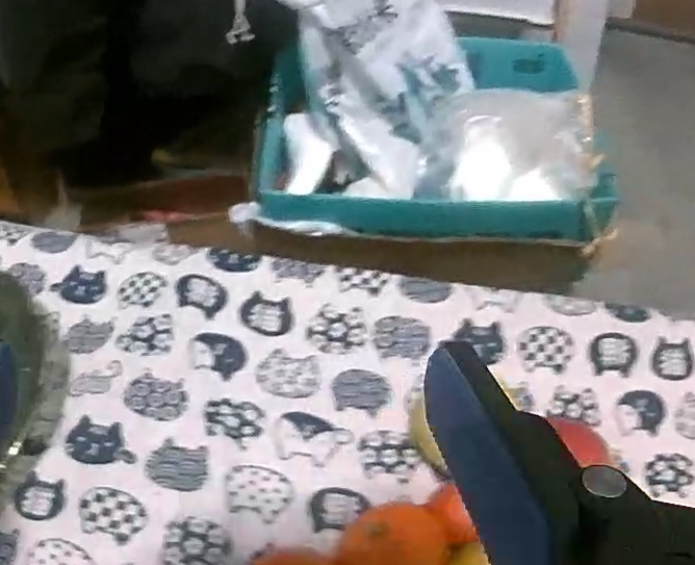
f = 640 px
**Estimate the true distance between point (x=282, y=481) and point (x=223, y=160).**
66 cm.

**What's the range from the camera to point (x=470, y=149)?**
61 cm.

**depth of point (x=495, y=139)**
61 cm.

